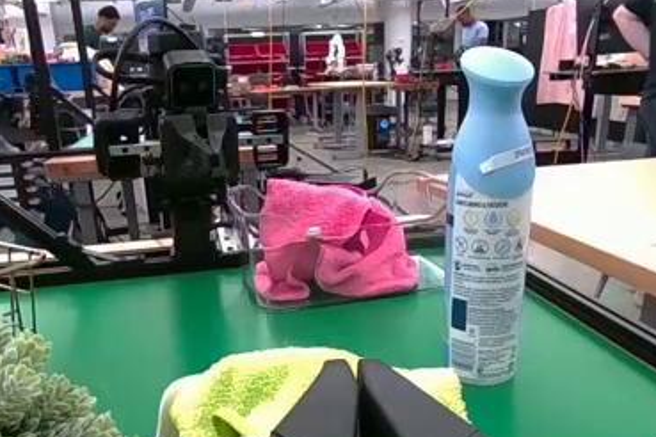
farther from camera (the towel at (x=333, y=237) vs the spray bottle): the towel
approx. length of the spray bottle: 9.8 inches
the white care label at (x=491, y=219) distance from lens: 16.2 inches
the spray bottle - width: 2.2 inches
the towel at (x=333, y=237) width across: 6.6 inches
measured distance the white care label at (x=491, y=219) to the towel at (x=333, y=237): 9.7 inches
